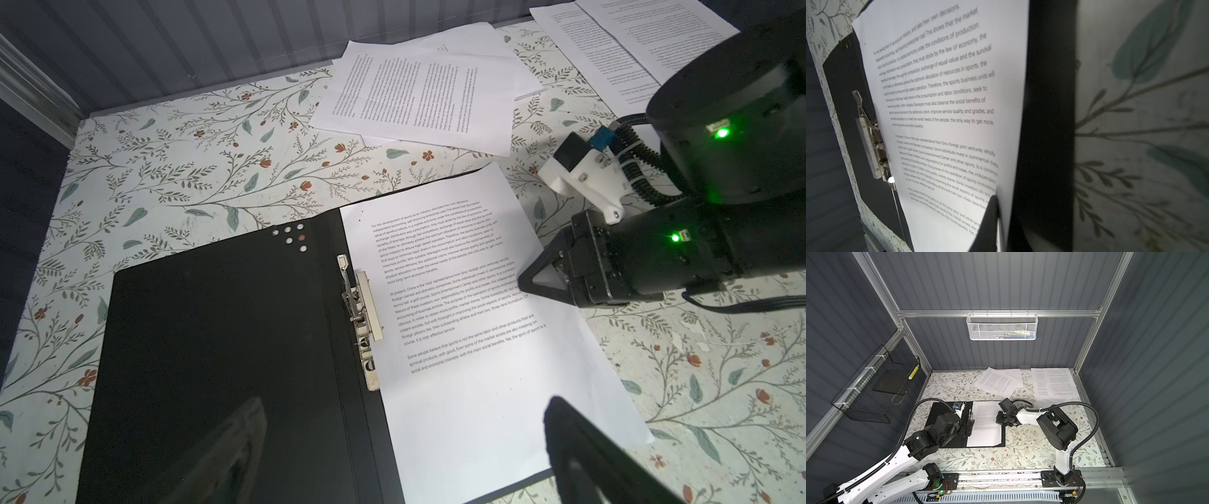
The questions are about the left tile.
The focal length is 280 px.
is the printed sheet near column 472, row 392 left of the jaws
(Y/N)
N.

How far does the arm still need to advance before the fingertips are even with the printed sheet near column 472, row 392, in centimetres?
12.2 cm.

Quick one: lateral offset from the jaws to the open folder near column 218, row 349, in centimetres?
18.8 cm left.

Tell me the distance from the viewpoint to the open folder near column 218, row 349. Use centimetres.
29.1 cm.

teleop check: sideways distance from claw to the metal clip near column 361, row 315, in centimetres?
4.0 cm left.

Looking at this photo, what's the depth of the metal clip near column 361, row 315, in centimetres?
29.0 cm.

